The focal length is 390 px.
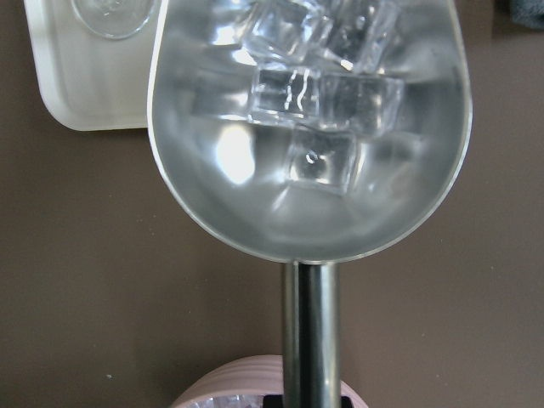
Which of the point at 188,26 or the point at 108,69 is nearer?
the point at 188,26

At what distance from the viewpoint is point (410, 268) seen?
31.2 cm

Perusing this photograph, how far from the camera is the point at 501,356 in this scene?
0.32 m

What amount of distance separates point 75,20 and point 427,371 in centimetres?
40.5

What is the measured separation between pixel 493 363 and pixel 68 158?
0.40 metres

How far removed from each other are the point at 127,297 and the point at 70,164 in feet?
0.42

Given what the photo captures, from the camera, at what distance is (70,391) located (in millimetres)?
402

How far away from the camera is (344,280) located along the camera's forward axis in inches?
12.74

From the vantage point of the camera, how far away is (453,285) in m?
0.31

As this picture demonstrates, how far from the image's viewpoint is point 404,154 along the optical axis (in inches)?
5.32

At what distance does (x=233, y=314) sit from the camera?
35.0cm

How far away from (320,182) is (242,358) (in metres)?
0.27

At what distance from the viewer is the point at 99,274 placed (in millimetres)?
363

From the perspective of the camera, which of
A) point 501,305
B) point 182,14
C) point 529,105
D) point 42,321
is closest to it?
point 182,14

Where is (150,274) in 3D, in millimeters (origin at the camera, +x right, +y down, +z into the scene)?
(-111, 64, 354)

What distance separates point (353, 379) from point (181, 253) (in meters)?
0.19

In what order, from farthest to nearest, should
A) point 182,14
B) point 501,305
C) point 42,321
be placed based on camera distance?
point 42,321, point 501,305, point 182,14

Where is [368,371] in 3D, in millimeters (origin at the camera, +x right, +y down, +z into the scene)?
(82, 146, 339)

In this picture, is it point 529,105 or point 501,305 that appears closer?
point 529,105

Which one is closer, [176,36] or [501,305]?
[176,36]

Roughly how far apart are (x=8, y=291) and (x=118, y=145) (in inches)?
7.77

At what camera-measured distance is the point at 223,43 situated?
137 millimetres

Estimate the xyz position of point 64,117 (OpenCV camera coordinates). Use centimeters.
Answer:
(-17.3, -7.1, 32.6)
